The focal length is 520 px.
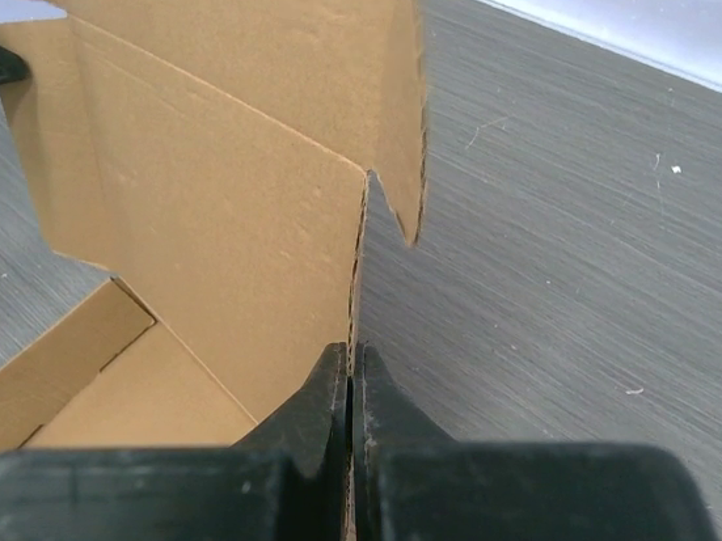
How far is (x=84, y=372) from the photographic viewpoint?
40.1cm

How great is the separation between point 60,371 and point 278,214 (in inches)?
11.66

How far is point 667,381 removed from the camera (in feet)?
1.199

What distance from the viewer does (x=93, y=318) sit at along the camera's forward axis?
15.28 inches

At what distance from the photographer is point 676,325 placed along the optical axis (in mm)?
385

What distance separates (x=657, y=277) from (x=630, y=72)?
22.8 cm

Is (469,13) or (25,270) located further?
(469,13)

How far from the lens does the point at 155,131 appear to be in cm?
24.6

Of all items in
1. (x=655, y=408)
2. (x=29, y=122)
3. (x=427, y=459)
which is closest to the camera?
(x=427, y=459)

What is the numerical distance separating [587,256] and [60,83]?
0.393 metres

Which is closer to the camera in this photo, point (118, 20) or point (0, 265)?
point (118, 20)

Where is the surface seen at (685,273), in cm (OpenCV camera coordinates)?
(25.6, 0.2, 40.4)

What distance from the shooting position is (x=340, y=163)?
0.157 m

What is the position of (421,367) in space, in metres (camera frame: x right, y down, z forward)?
(0.046, 0.074, 0.390)

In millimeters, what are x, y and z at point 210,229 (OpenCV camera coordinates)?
(-70, -19, 237)

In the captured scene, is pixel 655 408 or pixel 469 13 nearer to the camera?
pixel 655 408

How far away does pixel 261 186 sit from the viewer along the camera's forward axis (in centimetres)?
19.4

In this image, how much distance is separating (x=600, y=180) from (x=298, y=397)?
43.1cm

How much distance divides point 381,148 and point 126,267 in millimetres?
270

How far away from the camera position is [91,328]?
0.389m

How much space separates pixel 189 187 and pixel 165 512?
0.225 m

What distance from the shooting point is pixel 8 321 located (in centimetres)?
45.0

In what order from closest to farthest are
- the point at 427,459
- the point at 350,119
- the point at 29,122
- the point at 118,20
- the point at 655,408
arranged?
1. the point at 427,459
2. the point at 350,119
3. the point at 118,20
4. the point at 29,122
5. the point at 655,408
